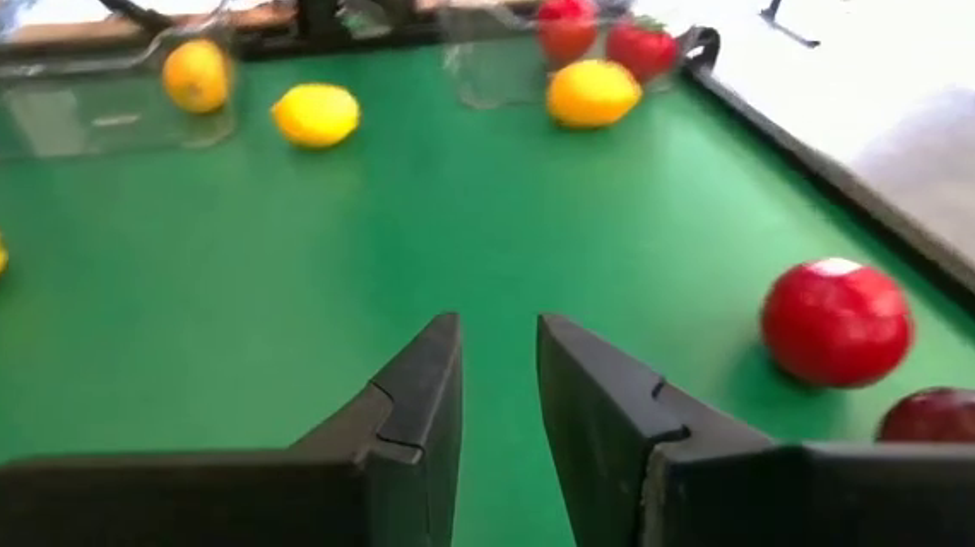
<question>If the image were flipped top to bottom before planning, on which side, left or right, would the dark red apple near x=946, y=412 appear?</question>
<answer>right</answer>
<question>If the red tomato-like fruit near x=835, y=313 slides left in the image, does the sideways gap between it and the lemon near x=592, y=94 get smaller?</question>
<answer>yes</answer>
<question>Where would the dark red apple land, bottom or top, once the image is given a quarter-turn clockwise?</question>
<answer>bottom</answer>
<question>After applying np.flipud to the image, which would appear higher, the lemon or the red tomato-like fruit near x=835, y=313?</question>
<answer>the red tomato-like fruit</answer>
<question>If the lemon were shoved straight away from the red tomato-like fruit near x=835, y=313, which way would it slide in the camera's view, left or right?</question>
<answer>left</answer>
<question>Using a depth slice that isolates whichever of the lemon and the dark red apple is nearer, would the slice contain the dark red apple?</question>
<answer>yes</answer>
